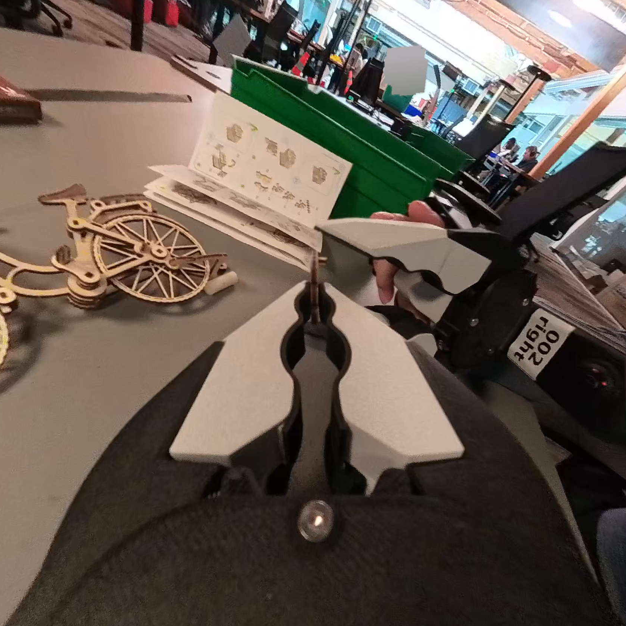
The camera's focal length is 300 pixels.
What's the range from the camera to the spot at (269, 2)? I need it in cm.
Approximately 359.8 centimeters.
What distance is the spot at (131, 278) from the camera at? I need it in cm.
Depth: 19.3 centimeters.
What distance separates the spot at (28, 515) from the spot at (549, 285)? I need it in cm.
Best guess: 483.4 centimeters.
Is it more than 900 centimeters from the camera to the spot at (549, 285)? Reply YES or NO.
NO
